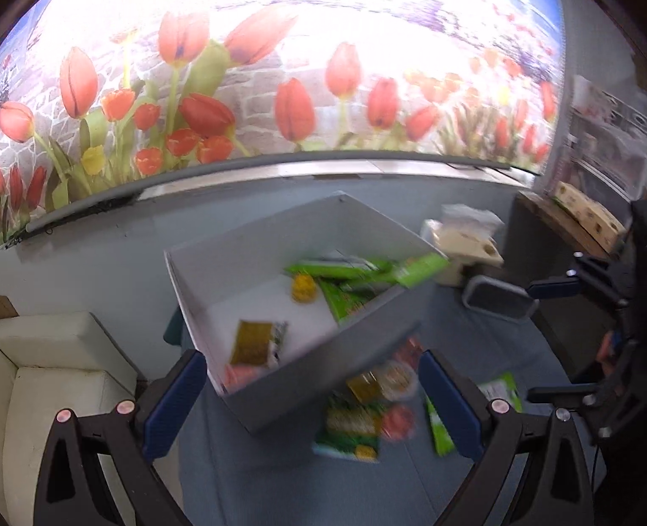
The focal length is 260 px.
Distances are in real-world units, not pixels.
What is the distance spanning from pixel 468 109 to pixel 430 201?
9.18 inches

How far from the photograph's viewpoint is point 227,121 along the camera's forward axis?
319 millimetres

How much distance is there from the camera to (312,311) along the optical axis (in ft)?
1.214

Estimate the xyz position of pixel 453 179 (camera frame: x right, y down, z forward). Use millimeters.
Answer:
(302, -195, 528)

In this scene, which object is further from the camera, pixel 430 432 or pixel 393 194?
pixel 393 194

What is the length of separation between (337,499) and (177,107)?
20.56 inches

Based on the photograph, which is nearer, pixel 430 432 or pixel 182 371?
pixel 182 371

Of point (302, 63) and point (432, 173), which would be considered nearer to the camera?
point (302, 63)

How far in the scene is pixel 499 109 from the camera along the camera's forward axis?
0.398 metres

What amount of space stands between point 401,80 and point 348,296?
36.4 centimetres

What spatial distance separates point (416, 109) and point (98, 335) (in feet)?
2.976

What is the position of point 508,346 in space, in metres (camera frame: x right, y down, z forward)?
(0.299, 0.128, 0.325)

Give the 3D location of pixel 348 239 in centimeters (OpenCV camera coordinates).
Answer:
(4.3, -4.0, 44.3)

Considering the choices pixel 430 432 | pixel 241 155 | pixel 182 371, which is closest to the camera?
pixel 182 371

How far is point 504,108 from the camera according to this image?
15.66 inches

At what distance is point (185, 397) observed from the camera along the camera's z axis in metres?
0.080

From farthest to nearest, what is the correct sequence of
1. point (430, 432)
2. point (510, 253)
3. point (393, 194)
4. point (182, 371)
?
point (510, 253)
point (393, 194)
point (430, 432)
point (182, 371)

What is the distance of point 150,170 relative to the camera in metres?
0.315

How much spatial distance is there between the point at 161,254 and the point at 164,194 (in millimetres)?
134

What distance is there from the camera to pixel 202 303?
0.351 m

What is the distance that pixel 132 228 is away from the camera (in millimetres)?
406

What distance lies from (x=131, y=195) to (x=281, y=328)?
375 mm

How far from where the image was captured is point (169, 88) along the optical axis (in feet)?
0.854
